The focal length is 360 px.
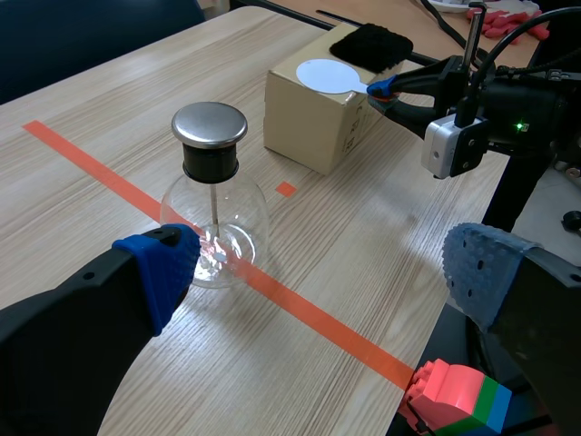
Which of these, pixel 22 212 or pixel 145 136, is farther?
pixel 145 136

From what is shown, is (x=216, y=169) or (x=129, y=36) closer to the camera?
(x=216, y=169)

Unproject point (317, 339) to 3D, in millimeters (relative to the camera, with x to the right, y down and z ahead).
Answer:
(21, 97, 306)

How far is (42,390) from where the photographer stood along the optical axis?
2.54 inches

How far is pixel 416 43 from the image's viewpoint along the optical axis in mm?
703

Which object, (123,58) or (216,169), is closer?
(216,169)

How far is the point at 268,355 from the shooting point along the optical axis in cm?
29.3

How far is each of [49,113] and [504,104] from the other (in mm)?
524

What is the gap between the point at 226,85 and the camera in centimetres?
54.3

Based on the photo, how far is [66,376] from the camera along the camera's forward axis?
70 millimetres

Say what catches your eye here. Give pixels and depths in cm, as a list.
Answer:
- electroscope (213, 204): 27.3 cm

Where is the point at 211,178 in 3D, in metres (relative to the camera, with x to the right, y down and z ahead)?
(-0.058, -0.033, 0.252)

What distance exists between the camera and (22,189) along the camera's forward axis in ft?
1.246

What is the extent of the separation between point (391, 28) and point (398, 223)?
54.0cm

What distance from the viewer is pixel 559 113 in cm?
26.9

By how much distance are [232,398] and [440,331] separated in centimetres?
19.0

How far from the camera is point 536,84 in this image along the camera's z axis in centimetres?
27.7

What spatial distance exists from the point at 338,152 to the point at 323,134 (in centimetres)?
3.3
